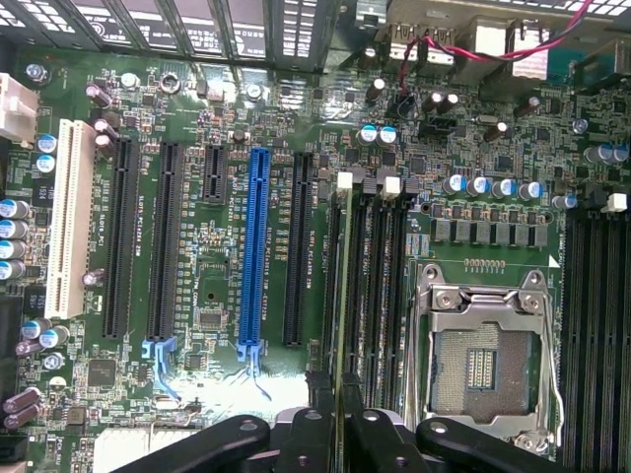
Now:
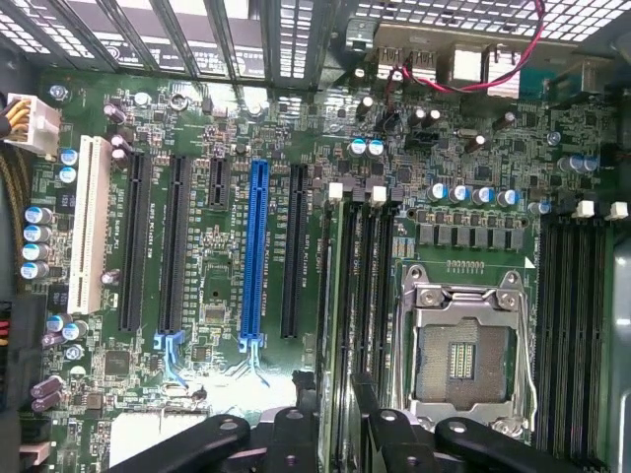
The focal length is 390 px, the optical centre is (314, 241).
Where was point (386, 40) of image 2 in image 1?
[401, 15]
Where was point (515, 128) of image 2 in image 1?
[538, 115]
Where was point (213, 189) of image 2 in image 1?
[208, 180]
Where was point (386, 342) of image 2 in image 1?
[399, 349]
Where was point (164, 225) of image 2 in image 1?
[153, 220]
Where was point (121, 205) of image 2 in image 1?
[106, 198]
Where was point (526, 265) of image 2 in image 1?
[551, 264]
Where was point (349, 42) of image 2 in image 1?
[360, 17]
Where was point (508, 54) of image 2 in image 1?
[535, 31]
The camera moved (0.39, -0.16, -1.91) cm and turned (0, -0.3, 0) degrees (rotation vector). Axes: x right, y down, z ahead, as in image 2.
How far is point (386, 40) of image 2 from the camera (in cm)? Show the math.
Same point in image 1: (401, 15)
Lens distortion: small
Corrected for the turn = (401, 15) rotated by (0, 0.3, 0) degrees = (403, 15)
Disparity in y = 15 - 40 = -25 px
Pixels from centre = 15 - 241 = -226 px
Depth = (focal length × move down - pixels from centre × move ahead) / disparity = (390 × (-0.16) - (-226) × (-1.91)) / (-25) = (-62.4 - 431.66) / (-25) = -494.06 / (-25) = 19.8 cm
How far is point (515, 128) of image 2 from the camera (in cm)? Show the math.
Same point in image 1: (538, 115)
Lens distortion: small
Corrected for the turn = (538, 115) rotated by (0, 0.3, 0) degrees = (541, 115)
Disparity in x = 541 - 515 = 26 px
Pixels from centre = 541 - 314 = 227 px
Depth = (focal length × move right - pixels from centre × move ahead) / disparity = (390 × 0.39 - 227 × (-1.91)) / 26 = (152.1 - (-433.57)) / 26 = 585.67 / 26 = 22.5 cm
